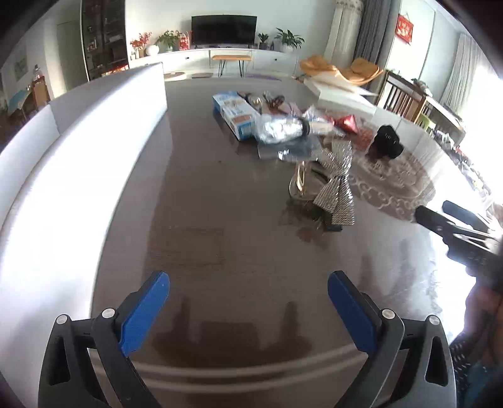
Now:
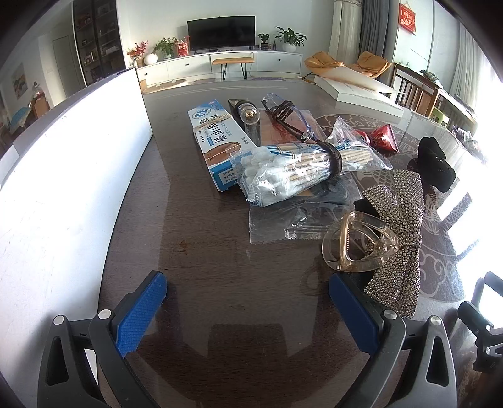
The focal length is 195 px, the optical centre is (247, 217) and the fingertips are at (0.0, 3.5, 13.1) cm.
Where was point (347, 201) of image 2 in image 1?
[314, 150]
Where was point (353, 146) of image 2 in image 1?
[318, 121]
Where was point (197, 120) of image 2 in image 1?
[221, 101]
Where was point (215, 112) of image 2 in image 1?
[234, 97]
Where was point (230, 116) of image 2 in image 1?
[244, 101]
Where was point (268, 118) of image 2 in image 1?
[267, 105]
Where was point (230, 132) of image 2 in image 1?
[245, 109]
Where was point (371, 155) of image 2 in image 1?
[330, 128]
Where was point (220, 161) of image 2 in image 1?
[242, 122]
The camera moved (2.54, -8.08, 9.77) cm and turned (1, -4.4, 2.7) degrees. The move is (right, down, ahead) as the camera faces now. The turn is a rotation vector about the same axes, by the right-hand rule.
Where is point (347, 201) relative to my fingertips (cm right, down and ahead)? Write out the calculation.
In image 1: (314, 150)
Lens distortion: too large to triangulate
Estimated depth ≈ 14.5 cm
Right of the camera ≈ 8.3 cm
Down from the camera ≈ -1.3 cm
From the fingertips = (right, down, depth) - fingertips = (8.3, -1.3, 14.5) - (0.0, 3.5, 13.1) = (8.3, -4.8, 1.4) cm
Would closing now pinch that exact spot? no
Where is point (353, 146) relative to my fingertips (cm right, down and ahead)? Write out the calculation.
In image 1: (318, 121)
Lens distortion: too large to triangulate
Estimated depth ≈ 13.7 cm
Right of the camera ≈ 8.9 cm
Down from the camera ≈ -6.0 cm
From the fingertips = (right, down, depth) - fingertips = (8.9, -6.0, 13.7) - (0.0, 3.5, 13.1) = (8.9, -9.5, 0.6) cm
Would closing now pinch that exact spot? no
